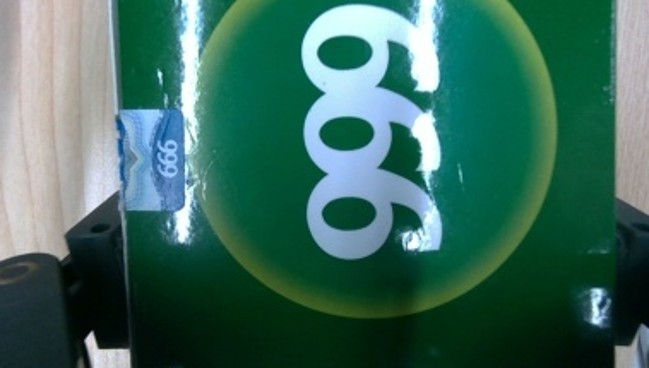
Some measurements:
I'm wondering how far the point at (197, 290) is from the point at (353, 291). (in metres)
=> It's about 0.027 m.
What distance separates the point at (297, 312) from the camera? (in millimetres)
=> I'd estimate 64 mm.
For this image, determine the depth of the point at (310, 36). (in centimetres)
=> I'd say 6.0 cm.
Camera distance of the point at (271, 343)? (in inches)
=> About 2.5 in.
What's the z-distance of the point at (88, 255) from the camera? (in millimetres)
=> Somewhere near 69 mm.
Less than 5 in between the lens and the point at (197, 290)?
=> Yes
